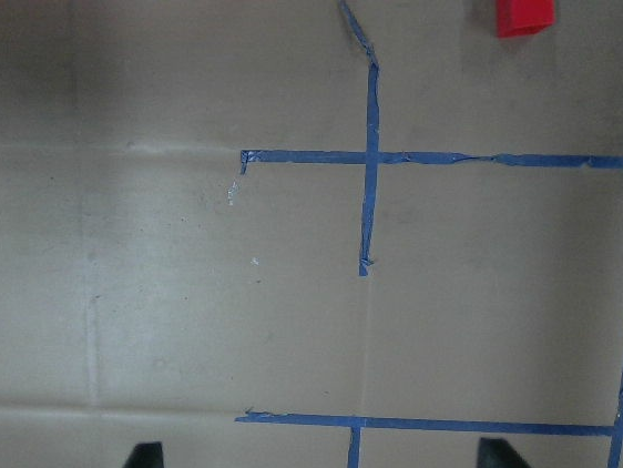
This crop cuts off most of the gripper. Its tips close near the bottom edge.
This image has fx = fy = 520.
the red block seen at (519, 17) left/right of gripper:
right
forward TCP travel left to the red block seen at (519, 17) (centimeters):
25
